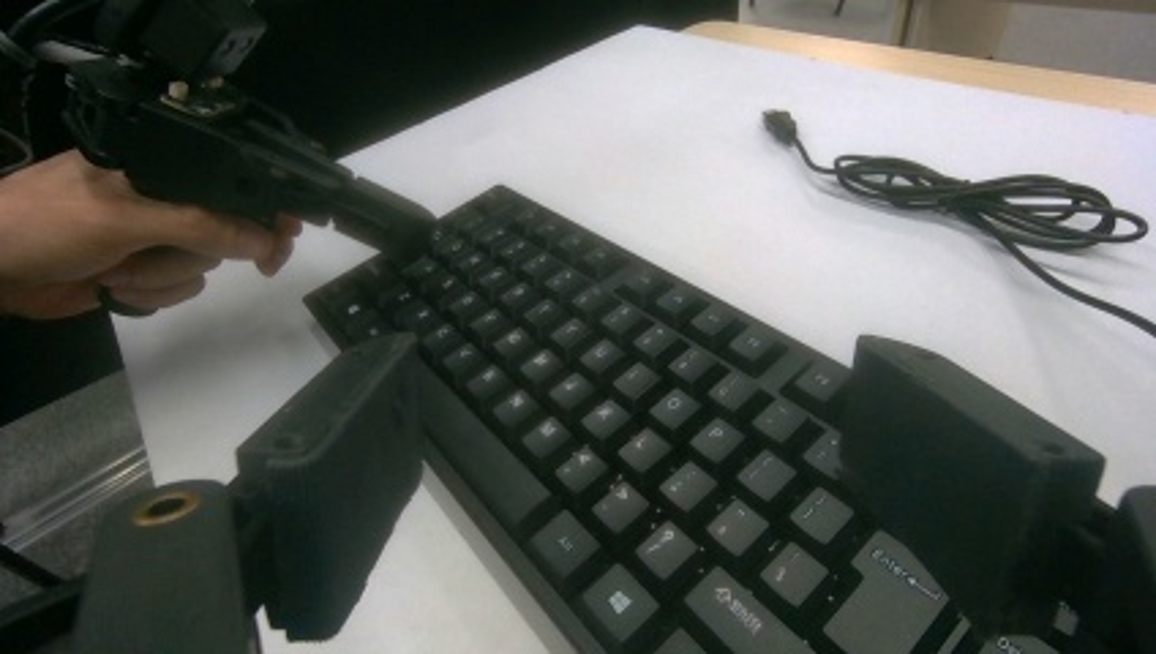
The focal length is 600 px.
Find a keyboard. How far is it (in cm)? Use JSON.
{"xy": [631, 412], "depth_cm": 20.8}
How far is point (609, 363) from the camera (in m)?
0.22
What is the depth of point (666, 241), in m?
0.31
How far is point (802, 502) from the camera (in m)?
0.17
